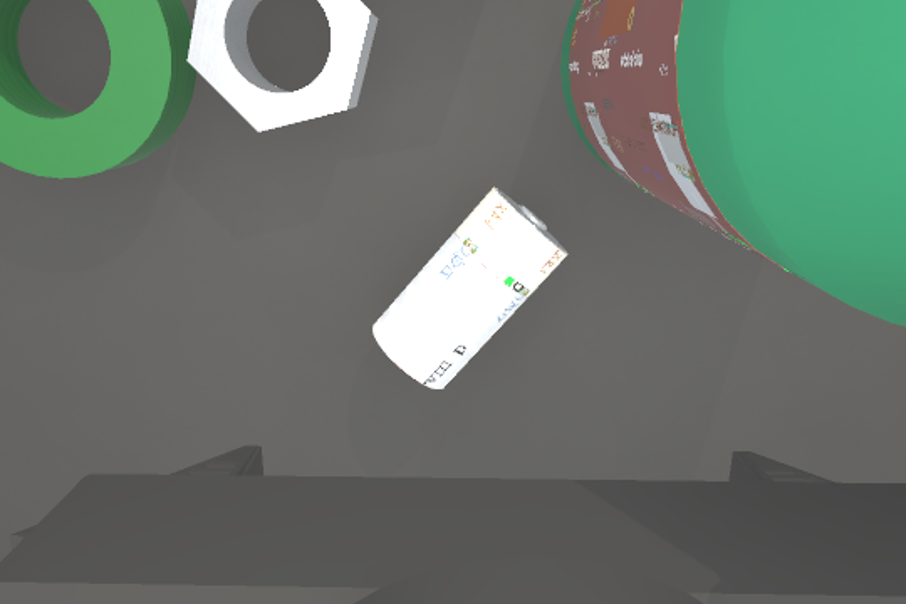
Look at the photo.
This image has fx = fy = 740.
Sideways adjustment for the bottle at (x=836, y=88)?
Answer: right 2.7cm
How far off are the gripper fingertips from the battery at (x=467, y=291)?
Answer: 4.5cm
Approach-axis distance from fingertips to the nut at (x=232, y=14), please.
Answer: 3.4cm
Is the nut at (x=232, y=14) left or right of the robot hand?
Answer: left
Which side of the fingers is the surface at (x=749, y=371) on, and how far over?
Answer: right 7.7cm
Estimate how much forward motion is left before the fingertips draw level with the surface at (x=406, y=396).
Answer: 5.3cm
